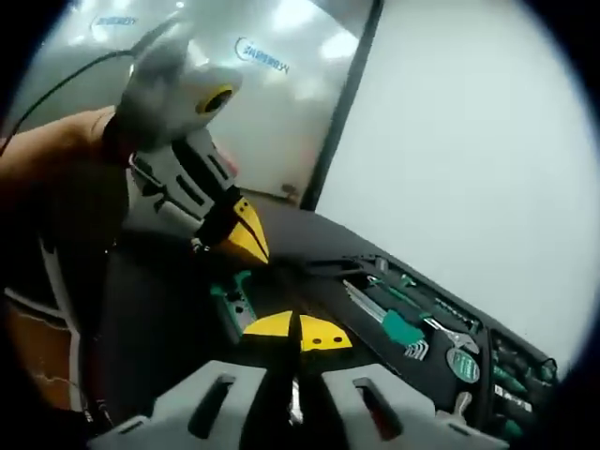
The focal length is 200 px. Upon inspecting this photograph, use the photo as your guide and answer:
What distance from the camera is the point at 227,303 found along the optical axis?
5.07 inches

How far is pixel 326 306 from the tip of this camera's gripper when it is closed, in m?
0.04

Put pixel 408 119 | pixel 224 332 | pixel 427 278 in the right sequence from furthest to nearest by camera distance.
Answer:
1. pixel 408 119
2. pixel 427 278
3. pixel 224 332

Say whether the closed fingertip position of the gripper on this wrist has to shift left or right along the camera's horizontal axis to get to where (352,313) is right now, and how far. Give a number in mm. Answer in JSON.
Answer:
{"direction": "right", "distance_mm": 38}

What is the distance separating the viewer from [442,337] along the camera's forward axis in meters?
0.15

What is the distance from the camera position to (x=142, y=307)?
86 millimetres

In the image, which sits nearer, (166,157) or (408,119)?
(166,157)

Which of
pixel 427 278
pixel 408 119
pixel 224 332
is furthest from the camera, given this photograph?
pixel 408 119

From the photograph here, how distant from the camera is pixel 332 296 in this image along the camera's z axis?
0.608ft

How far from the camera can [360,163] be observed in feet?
2.42

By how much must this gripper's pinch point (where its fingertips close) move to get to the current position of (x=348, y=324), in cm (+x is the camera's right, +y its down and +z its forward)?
(3.1, 3.0, 2.0)

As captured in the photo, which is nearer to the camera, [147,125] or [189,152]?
[147,125]

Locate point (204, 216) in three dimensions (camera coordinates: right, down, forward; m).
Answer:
(-0.064, -0.005, 0.125)

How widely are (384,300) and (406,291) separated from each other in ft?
0.26

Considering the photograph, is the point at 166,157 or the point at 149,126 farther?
the point at 166,157

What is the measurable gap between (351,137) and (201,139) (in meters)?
0.77

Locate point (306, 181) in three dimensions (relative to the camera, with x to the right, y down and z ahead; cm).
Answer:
(3.4, -19.0, 87.6)

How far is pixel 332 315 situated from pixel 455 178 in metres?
0.58

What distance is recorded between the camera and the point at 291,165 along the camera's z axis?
798 mm

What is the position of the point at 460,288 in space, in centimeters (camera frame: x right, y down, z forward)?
(46.8, 18.7, 40.6)

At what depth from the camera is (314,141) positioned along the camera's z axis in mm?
811

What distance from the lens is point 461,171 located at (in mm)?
434

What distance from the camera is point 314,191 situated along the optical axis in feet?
2.91

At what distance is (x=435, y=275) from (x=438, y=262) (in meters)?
0.04

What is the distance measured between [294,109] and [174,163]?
0.72 meters

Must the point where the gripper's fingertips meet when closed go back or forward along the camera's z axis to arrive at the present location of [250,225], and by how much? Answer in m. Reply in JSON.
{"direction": "forward", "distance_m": 0.031}

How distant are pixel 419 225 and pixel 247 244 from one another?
1.893 feet
